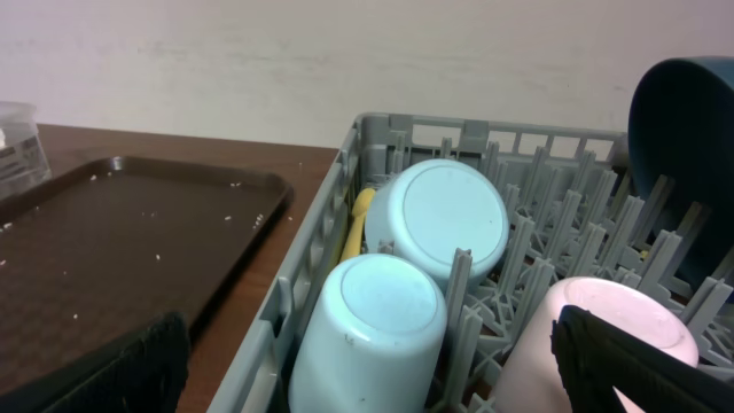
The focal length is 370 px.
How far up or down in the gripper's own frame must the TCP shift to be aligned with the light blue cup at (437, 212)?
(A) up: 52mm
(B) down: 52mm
(B)
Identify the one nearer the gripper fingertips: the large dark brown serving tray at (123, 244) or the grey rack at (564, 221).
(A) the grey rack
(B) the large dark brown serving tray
(A)
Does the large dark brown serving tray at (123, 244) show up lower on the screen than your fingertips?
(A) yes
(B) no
(B)
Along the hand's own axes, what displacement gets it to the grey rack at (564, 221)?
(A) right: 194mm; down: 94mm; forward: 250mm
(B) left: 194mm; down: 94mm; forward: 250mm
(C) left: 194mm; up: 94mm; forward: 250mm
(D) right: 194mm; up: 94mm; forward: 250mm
(A)
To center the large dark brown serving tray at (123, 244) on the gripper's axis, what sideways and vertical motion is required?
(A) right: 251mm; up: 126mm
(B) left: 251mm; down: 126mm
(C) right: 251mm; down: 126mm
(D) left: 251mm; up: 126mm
(B)
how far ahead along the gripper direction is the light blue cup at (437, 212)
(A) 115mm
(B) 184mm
(B)
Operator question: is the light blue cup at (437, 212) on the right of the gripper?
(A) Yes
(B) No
(A)
